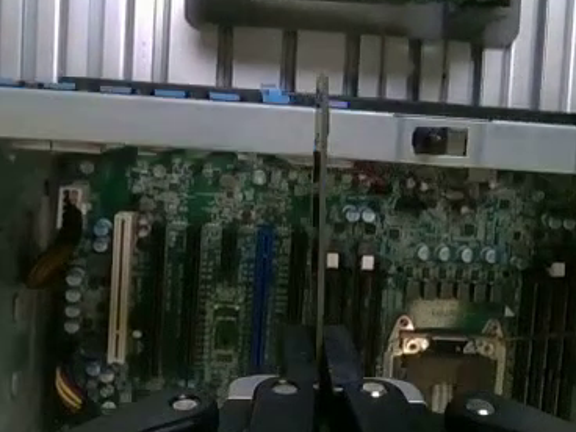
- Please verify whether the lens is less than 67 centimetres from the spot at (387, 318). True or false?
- True
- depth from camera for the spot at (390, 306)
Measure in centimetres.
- I'd say 38 centimetres.
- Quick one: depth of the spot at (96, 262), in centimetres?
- Maybe 36 centimetres.
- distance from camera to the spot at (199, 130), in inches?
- That's 8 inches.
